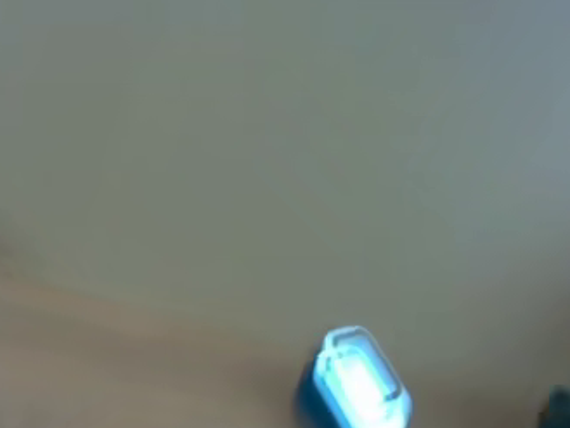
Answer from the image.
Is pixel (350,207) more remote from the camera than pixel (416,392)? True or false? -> False.
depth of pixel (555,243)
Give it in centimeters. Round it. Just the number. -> 79
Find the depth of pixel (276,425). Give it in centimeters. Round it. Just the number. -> 62
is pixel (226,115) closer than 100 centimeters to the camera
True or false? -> True.
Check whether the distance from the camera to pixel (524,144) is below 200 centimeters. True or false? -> True.
